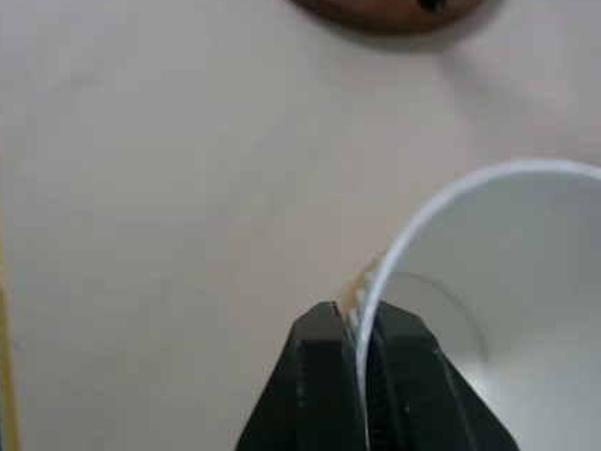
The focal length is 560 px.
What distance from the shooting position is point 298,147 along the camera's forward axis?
18.3 cm

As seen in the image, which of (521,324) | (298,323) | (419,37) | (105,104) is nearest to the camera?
(298,323)

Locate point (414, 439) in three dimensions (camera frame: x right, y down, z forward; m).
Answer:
(0.013, 0.024, 0.061)

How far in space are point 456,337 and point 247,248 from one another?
0.068 meters

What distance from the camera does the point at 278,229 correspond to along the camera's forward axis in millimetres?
178

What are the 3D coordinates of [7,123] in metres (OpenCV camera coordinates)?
(-0.085, -0.030, 0.161)

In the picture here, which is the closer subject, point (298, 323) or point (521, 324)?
point (298, 323)

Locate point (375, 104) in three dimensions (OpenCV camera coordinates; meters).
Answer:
(0.025, -0.041, 0.192)

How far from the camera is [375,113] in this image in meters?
0.191

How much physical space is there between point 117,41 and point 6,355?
0.099m

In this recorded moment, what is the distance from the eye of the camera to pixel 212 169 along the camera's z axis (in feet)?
0.573

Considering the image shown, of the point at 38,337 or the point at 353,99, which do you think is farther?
the point at 353,99

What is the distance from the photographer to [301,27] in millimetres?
188

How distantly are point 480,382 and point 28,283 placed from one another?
0.131 m

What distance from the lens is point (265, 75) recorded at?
0.599ft

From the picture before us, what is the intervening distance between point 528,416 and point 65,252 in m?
0.134

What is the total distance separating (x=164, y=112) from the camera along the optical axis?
0.173 metres

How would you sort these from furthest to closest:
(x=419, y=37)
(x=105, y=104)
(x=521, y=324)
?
(x=419, y=37) > (x=105, y=104) > (x=521, y=324)

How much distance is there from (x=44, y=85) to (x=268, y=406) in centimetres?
13.6

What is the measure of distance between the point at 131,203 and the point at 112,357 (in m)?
0.046

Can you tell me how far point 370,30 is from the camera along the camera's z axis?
190 millimetres

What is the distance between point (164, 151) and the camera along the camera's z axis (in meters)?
0.171

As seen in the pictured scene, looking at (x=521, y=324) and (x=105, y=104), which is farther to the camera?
(x=105, y=104)
